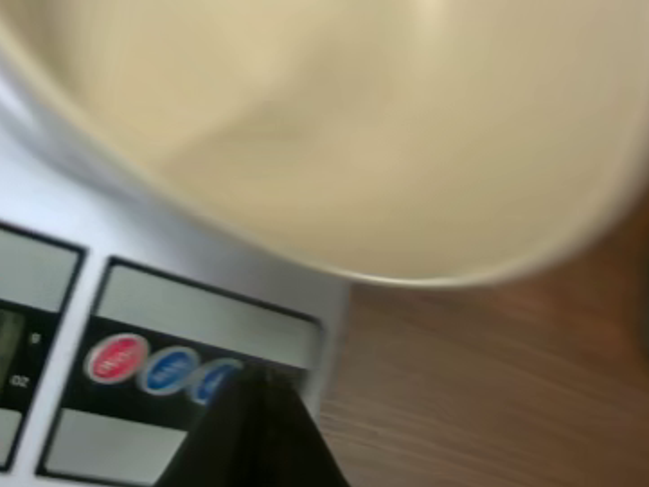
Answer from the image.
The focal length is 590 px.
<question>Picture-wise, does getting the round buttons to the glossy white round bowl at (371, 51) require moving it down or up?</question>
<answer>up</answer>
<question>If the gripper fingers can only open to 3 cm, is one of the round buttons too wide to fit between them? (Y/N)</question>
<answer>N</answer>
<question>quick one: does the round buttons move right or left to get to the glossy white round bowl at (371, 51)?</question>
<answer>right</answer>
